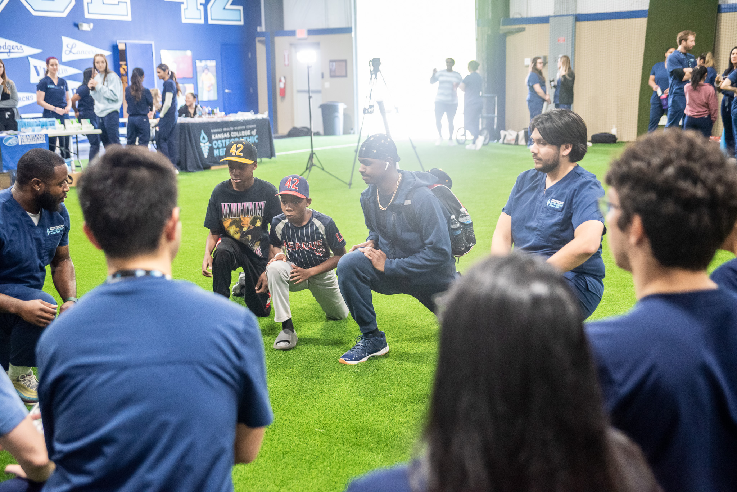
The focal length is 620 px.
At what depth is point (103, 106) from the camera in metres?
9.39

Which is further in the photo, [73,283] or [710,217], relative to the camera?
[73,283]

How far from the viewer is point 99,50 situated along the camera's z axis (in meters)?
14.3

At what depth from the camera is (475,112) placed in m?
13.1

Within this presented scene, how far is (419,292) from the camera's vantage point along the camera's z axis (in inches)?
138

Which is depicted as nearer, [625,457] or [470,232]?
[625,457]

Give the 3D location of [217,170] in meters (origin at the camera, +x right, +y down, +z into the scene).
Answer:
(-2.69, -1.33, 10.92)

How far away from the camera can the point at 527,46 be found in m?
14.4

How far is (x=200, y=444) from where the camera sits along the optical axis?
3.83ft

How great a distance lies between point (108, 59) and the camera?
14492mm

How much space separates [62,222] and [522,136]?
11.9 metres

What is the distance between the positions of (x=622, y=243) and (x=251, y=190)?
10.3 feet

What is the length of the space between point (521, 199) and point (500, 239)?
23cm

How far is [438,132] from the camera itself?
1393 centimetres

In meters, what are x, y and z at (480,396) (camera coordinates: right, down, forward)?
(0.14, 0.18, 0.75)

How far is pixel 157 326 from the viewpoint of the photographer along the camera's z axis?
115 centimetres

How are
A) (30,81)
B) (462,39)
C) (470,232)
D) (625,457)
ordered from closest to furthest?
1. (625,457)
2. (470,232)
3. (30,81)
4. (462,39)

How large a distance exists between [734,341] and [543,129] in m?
1.95

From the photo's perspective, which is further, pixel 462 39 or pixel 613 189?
pixel 462 39

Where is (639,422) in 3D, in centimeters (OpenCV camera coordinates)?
(47, 31, 108)

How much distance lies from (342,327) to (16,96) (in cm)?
794

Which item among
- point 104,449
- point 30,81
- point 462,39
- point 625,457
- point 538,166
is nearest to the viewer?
point 625,457

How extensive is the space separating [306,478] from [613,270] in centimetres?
337
